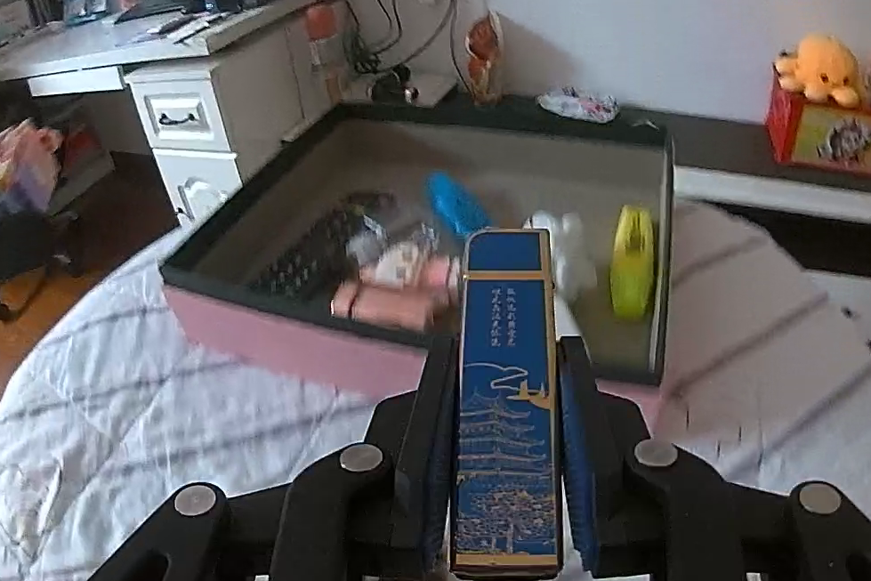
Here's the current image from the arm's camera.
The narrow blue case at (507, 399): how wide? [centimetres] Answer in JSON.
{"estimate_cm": 1.8}
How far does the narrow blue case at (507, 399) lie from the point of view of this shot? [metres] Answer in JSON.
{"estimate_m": 0.096}
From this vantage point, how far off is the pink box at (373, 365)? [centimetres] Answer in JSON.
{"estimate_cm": 24.9}
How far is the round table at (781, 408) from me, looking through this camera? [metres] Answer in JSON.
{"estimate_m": 0.242}
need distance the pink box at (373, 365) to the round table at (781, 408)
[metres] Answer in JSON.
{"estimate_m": 0.206}
